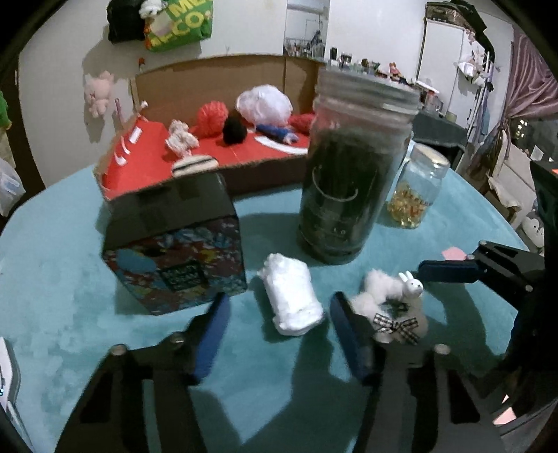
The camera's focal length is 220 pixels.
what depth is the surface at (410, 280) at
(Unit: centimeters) around 12.7 cm
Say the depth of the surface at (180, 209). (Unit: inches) around 3.5 in
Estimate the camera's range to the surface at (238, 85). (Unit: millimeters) around 313 mm
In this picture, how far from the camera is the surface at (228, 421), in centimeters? around 8.0 cm
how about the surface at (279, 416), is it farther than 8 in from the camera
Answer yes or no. no
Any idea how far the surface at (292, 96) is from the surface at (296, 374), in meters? around 0.455 m
